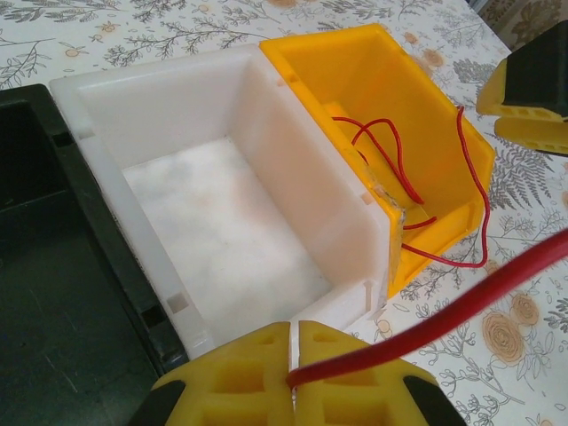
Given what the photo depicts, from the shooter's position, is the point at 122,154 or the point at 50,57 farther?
the point at 50,57

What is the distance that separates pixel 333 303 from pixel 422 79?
0.19 meters

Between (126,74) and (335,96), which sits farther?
(335,96)

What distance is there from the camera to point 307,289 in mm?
237

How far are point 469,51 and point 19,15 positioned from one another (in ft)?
1.65

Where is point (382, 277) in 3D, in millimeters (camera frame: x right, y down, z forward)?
(57, 38, 206)

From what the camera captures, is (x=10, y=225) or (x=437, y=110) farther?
(x=437, y=110)

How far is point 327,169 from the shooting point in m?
0.21

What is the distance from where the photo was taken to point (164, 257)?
140 millimetres

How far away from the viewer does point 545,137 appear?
0.26 m

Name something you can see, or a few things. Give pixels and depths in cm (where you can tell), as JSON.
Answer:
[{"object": "yellow bin", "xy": [355, 80], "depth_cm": 30.6}, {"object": "red wire", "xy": [461, 306]}]

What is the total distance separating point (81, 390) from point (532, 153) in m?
0.48

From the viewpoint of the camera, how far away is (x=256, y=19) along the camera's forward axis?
357 mm

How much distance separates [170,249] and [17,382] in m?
0.10

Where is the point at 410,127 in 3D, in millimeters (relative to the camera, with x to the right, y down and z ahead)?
(104, -73, 290)

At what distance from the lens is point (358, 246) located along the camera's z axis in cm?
20.9

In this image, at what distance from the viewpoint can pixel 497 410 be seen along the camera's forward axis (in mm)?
242

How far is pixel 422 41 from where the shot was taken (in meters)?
0.44
